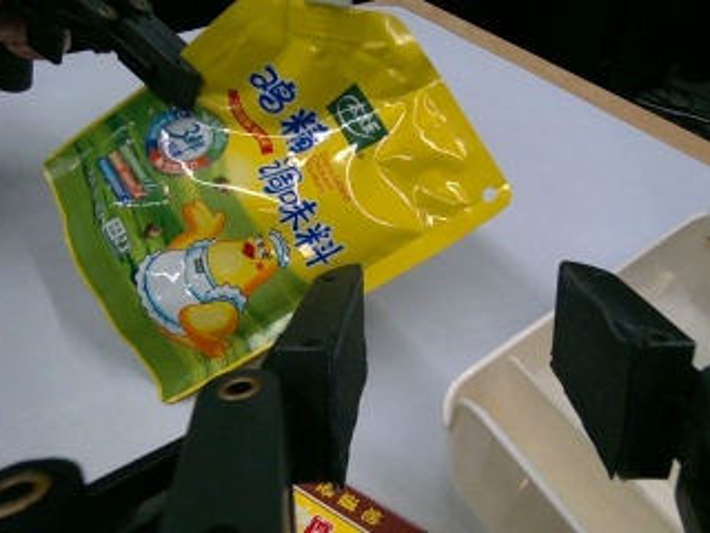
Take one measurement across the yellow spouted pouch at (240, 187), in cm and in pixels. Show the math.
Physical size ~ 20.5 cm
Opposite edges: (89, 284), (432, 67)
Size in the image = sqrt((432 - 89)**2 + (284 - 67)**2) = 406 px
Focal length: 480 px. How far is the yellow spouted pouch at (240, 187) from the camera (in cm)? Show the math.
Depth = focal length * physical size / size in the image = 480 * 20.5 / 406 = 24.2 cm
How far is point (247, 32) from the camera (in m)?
0.226
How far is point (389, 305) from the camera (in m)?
0.292
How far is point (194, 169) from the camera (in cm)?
23.7
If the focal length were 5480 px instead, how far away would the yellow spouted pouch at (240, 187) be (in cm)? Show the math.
Depth = focal length * physical size / size in the image = 5480 * 20.5 / 406 = 276.7 cm
